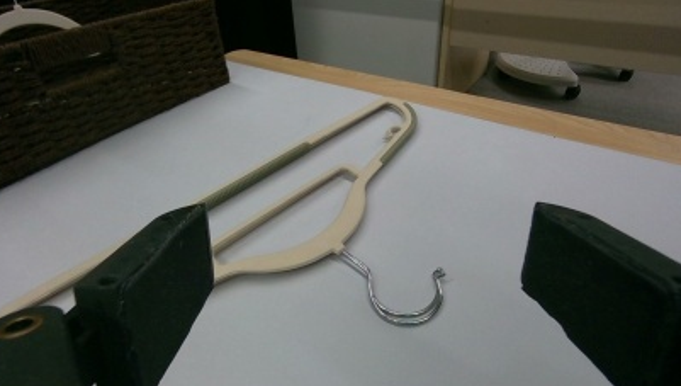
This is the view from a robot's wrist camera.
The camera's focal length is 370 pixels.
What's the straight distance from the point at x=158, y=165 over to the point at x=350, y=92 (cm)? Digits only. 25.2
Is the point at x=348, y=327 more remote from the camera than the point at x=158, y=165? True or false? False.
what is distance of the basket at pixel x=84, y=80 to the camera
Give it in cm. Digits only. 39.2
